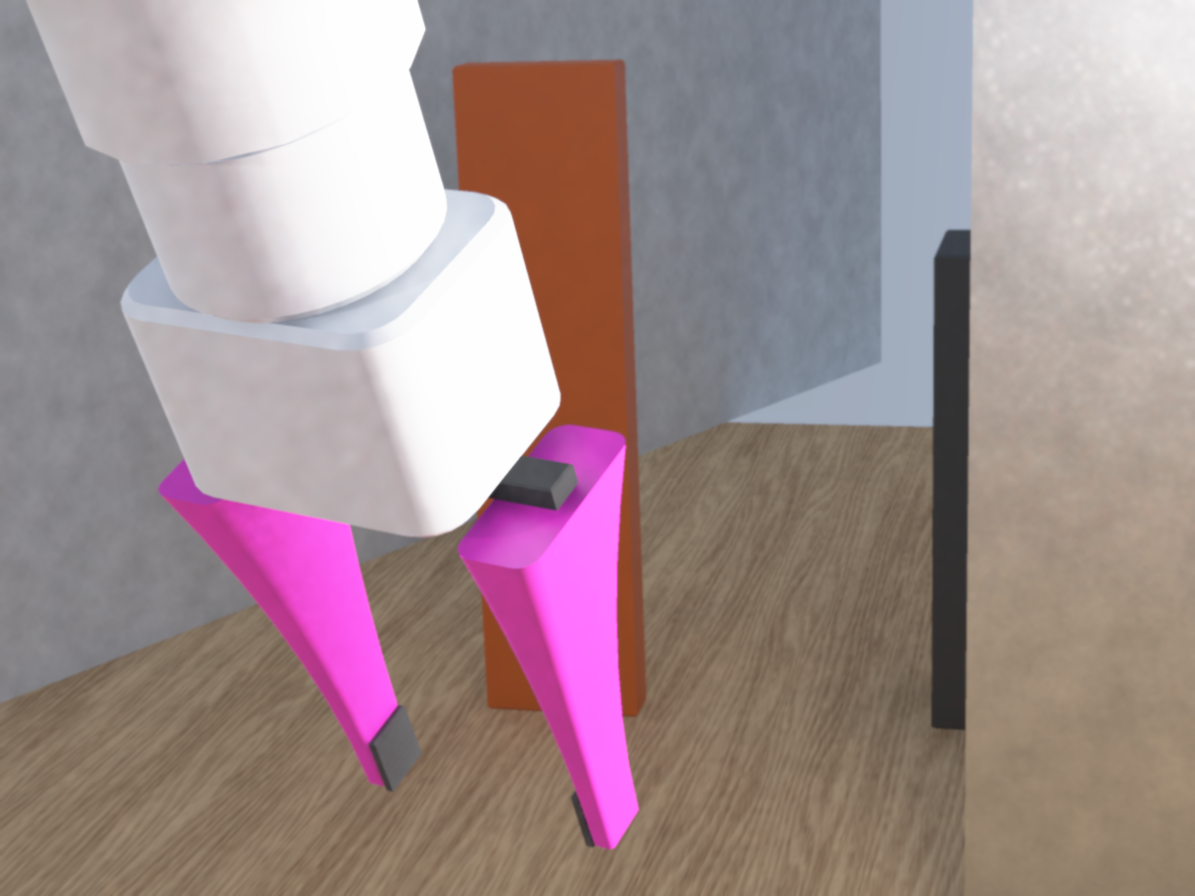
Q1. Camera distance of the spot at (269, 201)?
A1. 1.2 feet

Q2. Range to the spot at (686, 2)?
A2. 13.8 feet

Q3. I'm trying to tell which is farther from the camera, the spot at (865, 677) or the spot at (1058, 286).
A3. The spot at (865, 677)

Q4. Which sits in front relative to the camera, the spot at (90, 718) or the spot at (1079, 598)?
A4. The spot at (1079, 598)

Q5. Please compute the straight-line distance between the spot at (90, 718) and the spot at (1144, 739).
A5. 5.2 feet

